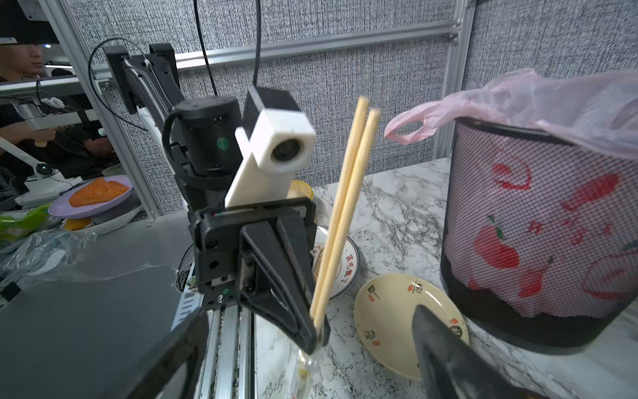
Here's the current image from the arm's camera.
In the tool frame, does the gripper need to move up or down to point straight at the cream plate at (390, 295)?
down
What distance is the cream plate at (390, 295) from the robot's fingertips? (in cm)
33.1
